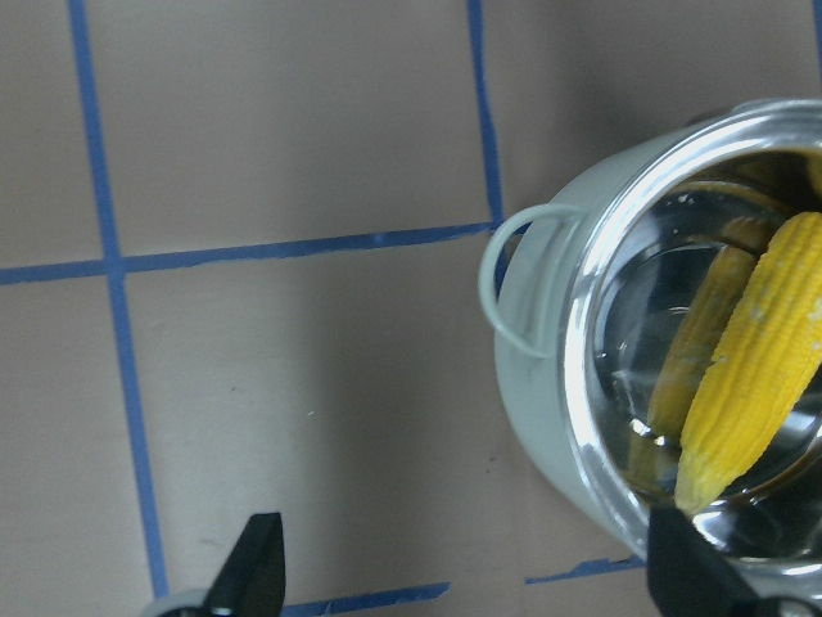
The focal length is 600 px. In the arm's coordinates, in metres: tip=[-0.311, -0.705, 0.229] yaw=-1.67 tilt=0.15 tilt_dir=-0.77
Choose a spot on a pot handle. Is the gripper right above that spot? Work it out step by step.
Pot handle: at (563, 212)
Going straight down, the gripper lands at: (403, 400)
Error right in the picture ≈ 0.065 m
Error up in the picture ≈ 0.101 m
Picture right, in the arm's axes = (cos(yaw), sin(yaw)) = (cos(-1.67), sin(-1.67)) = (-0.099, -0.995)
Picture up, in the arm's axes = (-sin(yaw), cos(yaw)) = (0.995, -0.099)
Move = error right × picture right + error up × picture up = 0.065 × (-0.099, -0.995) + 0.101 × (0.995, -0.099) = (0.094, -0.075) m
New position = tip + move = (-0.311, -0.705) + (0.094, -0.075) = (-0.217, -0.780) m
Length of the move = √(0.094² + (-0.075)²) = 0.120 m
Lined up (within 0.02 m)? 0.120 ≥ 0.02, so no
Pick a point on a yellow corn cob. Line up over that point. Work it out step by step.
Yellow corn cob: at (766, 359)
Going straight down, the gripper lands at: (403, 400)
Error right in the picture ≈ 0.188 m
Error up in the picture ≈ 0.030 m
Picture right, in the arm's axes = (cos(yaw), sin(yaw)) = (cos(-1.67), sin(-1.67)) = (-0.099, -0.995)
Picture up, in the arm's axes = (-sin(yaw), cos(yaw)) = (0.995, -0.099)
Move = error right × picture right + error up × picture up = 0.188 × (-0.099, -0.995) + 0.030 × (0.995, -0.099) = (0.011, -0.190) m
New position = tip + move = (-0.311, -0.705) + (0.011, -0.190) = (-0.300, -0.895) m
Length of the move = √(0.011² + (-0.190)²) = 0.190 m
Lined up already (within 0.02 m)? 0.190 ≥ 0.02, so no
